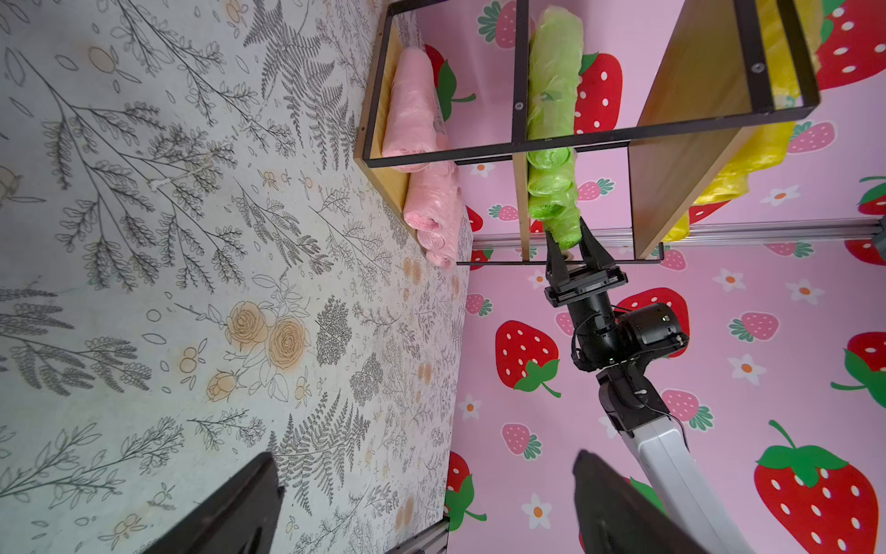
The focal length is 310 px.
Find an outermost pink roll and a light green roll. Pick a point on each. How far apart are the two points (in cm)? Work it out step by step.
Outermost pink roll: at (410, 135), depth ≈ 34.6 cm
Light green roll: at (555, 179), depth ≈ 34.6 cm
Offset across the image ≈ 16.8 cm
Depth offset = 34.6 - 34.6 = 0.0 cm
Distance = √(offset across the image² + depth offset²) = √(16.8² + 0.0²) = 16.8 cm
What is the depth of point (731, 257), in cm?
77.0
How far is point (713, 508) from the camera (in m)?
0.344
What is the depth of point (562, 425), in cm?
71.2
